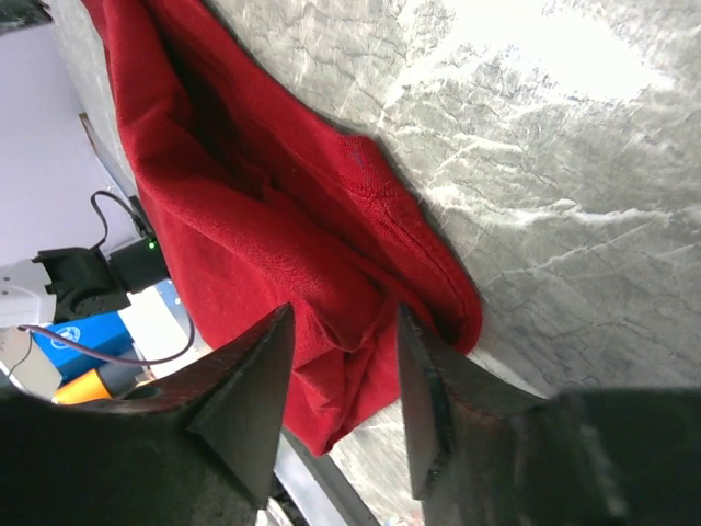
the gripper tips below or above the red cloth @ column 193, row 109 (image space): below
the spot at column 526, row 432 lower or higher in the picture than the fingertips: lower
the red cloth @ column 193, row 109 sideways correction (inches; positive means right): -3.0
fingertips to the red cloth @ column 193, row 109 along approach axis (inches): 4.2
